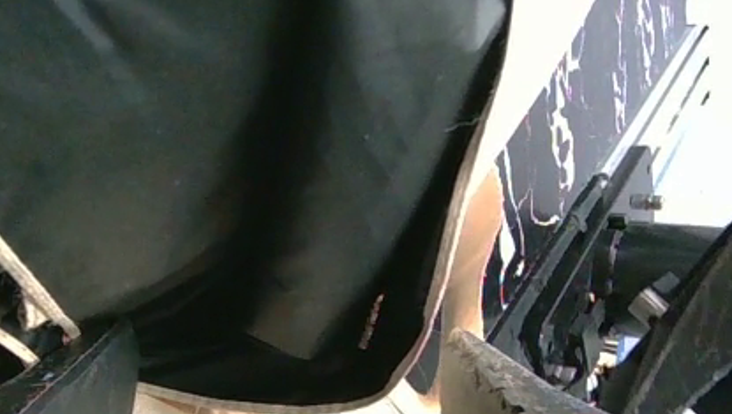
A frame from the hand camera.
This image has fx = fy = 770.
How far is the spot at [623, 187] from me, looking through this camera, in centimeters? Roughly 44.1 centimetres.
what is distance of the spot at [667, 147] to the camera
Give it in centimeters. 55.8 centimetres, roughly.
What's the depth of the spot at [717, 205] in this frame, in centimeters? The spot at [717, 205] sits about 69.5 centimetres away.
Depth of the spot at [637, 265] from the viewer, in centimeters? Approximately 39.2 centimetres.
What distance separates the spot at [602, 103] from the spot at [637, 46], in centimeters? About 7.9 centimetres.
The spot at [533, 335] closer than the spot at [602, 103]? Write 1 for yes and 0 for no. 1
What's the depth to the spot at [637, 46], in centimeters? Depth: 47.6 centimetres.
